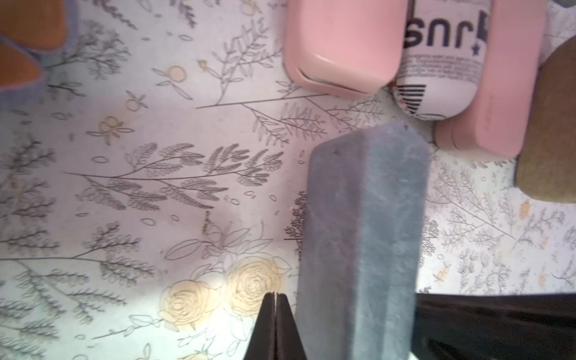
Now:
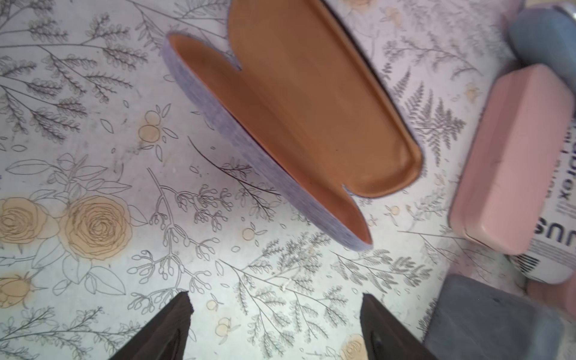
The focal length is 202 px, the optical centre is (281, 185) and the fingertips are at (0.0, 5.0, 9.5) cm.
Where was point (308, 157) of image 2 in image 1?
out of view
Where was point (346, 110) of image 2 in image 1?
out of view
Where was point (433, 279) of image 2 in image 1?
[290, 166]
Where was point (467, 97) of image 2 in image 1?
out of view
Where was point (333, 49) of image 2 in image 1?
out of view
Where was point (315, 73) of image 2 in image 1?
out of view
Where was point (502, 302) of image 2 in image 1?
[340, 151]
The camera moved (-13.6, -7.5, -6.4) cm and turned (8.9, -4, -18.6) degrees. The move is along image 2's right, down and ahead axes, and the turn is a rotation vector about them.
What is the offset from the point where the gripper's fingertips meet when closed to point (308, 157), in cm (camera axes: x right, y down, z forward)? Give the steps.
In image 1: out of view, so can't triangulate
Depth ≈ 14.9 cm
Right of the camera = (x - centre x) × depth / focal length = (308 - 281) × 14.9 / 202 = 2.0 cm
Down from the camera = (y - centre y) × depth / focal length = (157 - 185) × 14.9 / 202 = -2.1 cm
Offset = (right, down, depth) - fingertips = (2.0, -2.1, 14.9) - (0.0, 5.0, 9.5) = (2.0, -7.1, 5.4) cm
Between the fingers? no
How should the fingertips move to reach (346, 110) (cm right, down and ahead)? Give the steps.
In image 1: out of view, so can't triangulate
Depth ≈ 13.6 cm
Right of the camera ≈ 4.4 cm
Down from the camera ≈ -4.8 cm
Offset = (right, down, depth) - fingertips = (4.4, -4.8, 13.6) - (0.0, 5.0, 9.5) = (4.4, -9.8, 4.1) cm
Between the fingers? no
